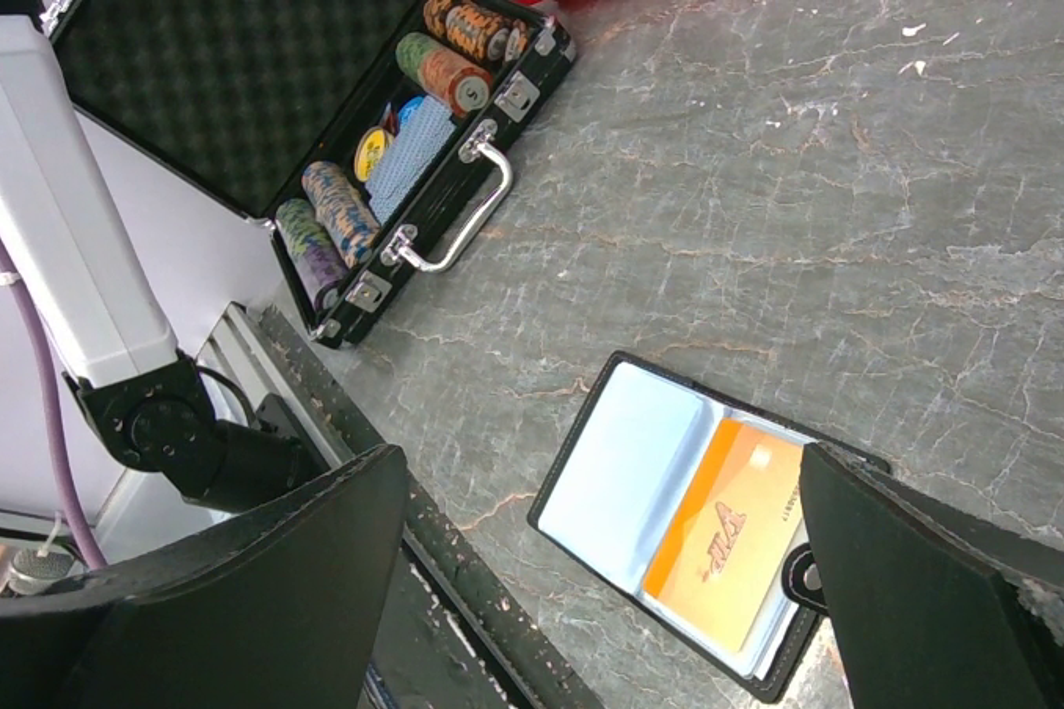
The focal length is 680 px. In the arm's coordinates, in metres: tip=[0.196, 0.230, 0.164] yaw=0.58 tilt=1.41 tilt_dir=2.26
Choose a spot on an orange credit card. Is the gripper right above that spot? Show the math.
Orange credit card: at (721, 556)
Spot straight below the gripper: (836, 577)
Error right in the image ≈ -0.044 m
Error up in the image ≈ 0.013 m
Image right, in the arm's axes = (cos(yaw), sin(yaw)) = (cos(0.58), sin(0.58)) = (0.836, 0.548)
Image up, in the arm's axes = (-sin(yaw), cos(yaw)) = (-0.548, 0.836)
Move = error right × image right + error up × image up = -0.044 × (0.836, 0.548) + 0.013 × (-0.548, 0.836) = (-0.044, -0.013) m
New position = tip + move = (0.196, 0.230) + (-0.044, -0.013) = (0.152, 0.217) m
Distance to move = √((-0.044)² + (-0.013)²) = 0.046 m
Lined up (within 0.02 m)? 0.046 ≥ 0.02, so no
